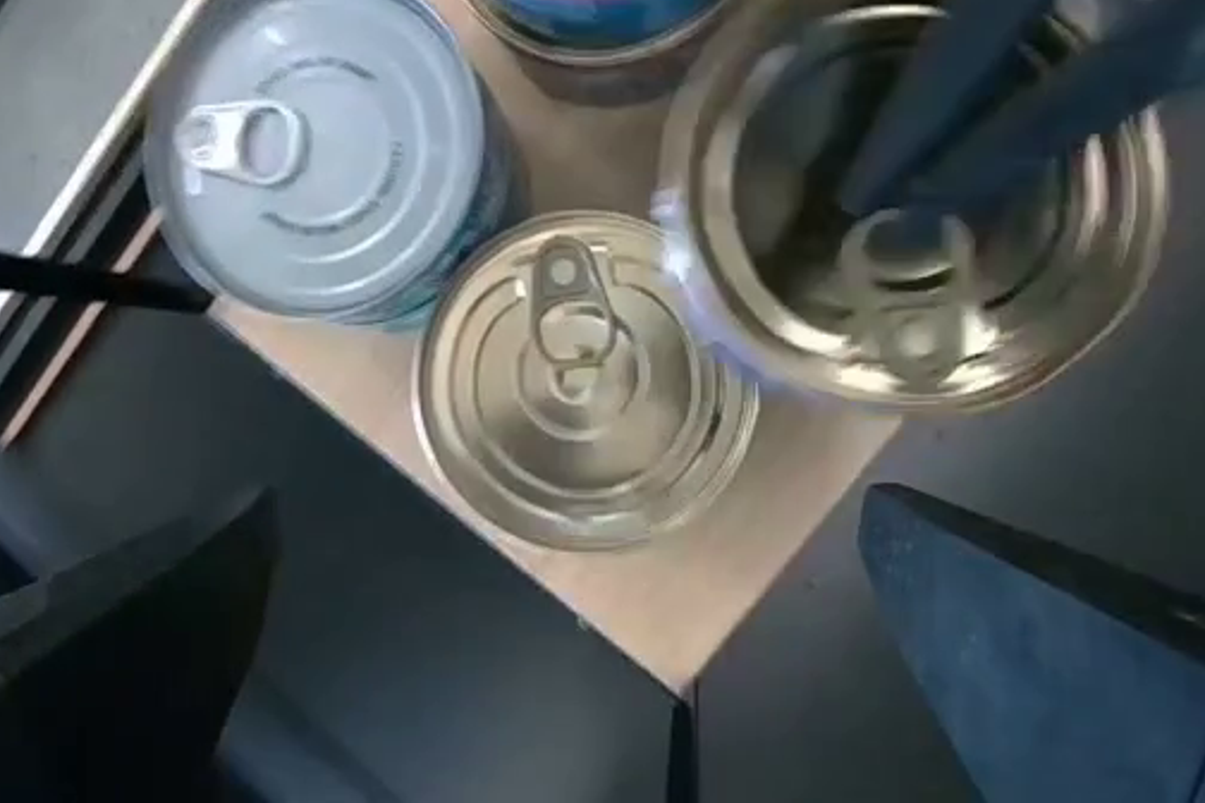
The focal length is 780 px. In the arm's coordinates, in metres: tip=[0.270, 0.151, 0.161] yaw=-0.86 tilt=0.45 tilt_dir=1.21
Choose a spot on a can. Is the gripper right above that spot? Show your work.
Can: pixel (584, 412)
Spot straight below the gripper: (622, 475)
Gap right in the image: about -0.009 m
Gap up in the image: about 0.016 m
Image right, in the arm's axes = (cos(yaw), sin(yaw)) = (cos(-0.86), sin(-0.86)) = (0.652, -0.758)
Image up, in the arm's axes = (-sin(yaw), cos(yaw)) = (0.758, 0.652)
Move = gap right * image right + gap up * image up = -0.009 * (0.652, -0.758) + 0.016 * (0.758, 0.652) = (0.006, 0.017) m
Goal = tip + move = (0.270, 0.151) + (0.006, 0.017) = (0.276, 0.168) m
Distance to move = sqrt(0.006^2 + 0.017^2) = 0.018 m
Lined up (within 0.02 m)? 0.018 < 0.02, so yes
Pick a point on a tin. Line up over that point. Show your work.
Tin: pixel (904, 323)
Spot straight below the gripper: (622, 475)
Gap right in the image: about 0.050 m
Gap up in the image: about 0.029 m
Image right, in the arm's axes = (cos(yaw), sin(yaw)) = (cos(-0.86), sin(-0.86)) = (0.652, -0.758)
Image up, in the arm's axes = (-sin(yaw), cos(yaw)) = (0.758, 0.652)
Move = gap right * image right + gap up * image up = 0.050 * (0.652, -0.758) + 0.029 * (0.758, 0.652) = (0.055, -0.019) m
Goal = tip + move = (0.270, 0.151) + (0.055, -0.019) = (0.325, 0.132) m
Distance to move = sqrt(0.055^2 + (-0.019)^2) = 0.058 m
Already lined up (within 0.02 m)? 0.058 >= 0.02, so no
